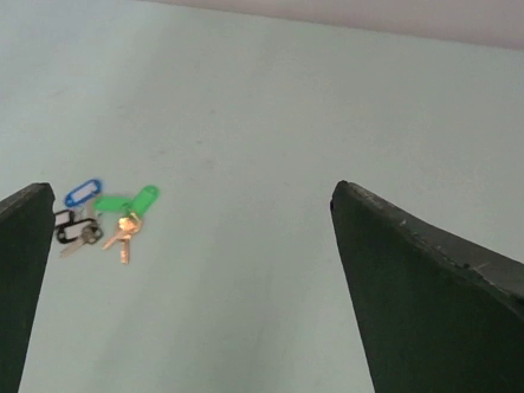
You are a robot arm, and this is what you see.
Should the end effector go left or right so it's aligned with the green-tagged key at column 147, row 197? left
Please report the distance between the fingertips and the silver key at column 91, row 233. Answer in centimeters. 44.8 centimeters
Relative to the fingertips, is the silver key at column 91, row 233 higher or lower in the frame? lower
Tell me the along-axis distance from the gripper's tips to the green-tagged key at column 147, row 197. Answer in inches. 9.3 inches
